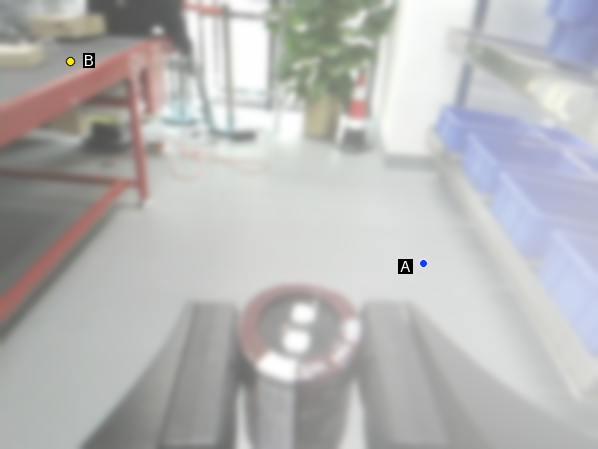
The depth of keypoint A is 215 cm.
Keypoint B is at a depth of 163 cm.
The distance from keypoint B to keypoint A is 165 cm.
